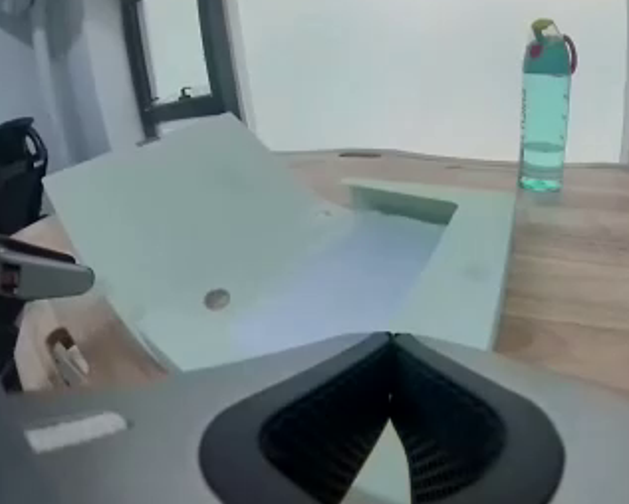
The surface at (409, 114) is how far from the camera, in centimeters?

90.5

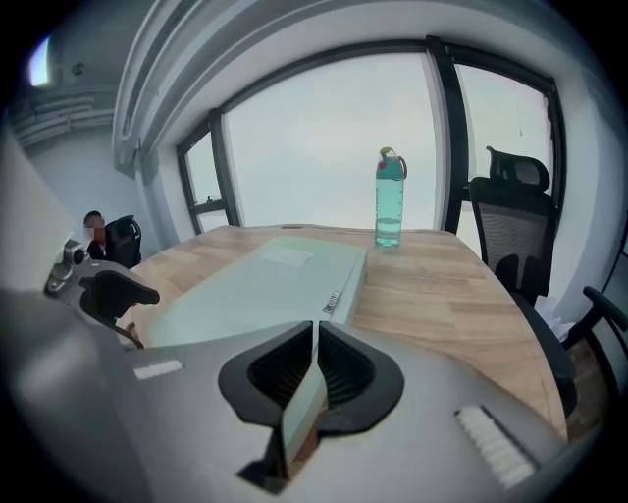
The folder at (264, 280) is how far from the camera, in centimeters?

20.8

